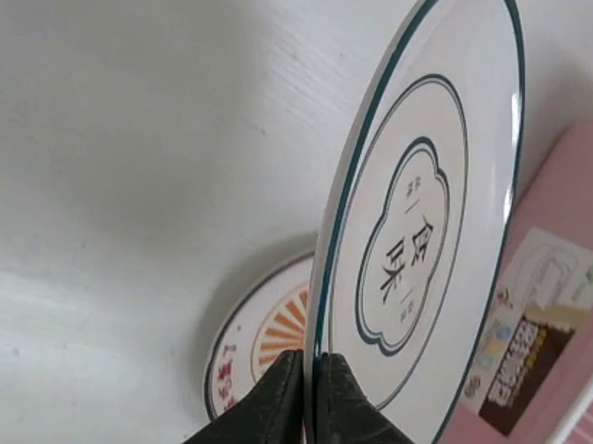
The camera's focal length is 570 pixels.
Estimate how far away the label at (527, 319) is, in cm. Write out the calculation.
Physical size ≈ 14.5 cm
Opposite edges: (472, 404), (576, 244)
Apparent size = sqrt((576 - 472)^2 + (404 - 244)^2) = 191 px
Distance from the camera = focal length * physical size / apparent size = 570 * 14.5 / 191 = 43.3 cm
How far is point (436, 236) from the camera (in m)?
0.214
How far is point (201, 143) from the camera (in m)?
0.304
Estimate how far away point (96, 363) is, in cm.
33.0
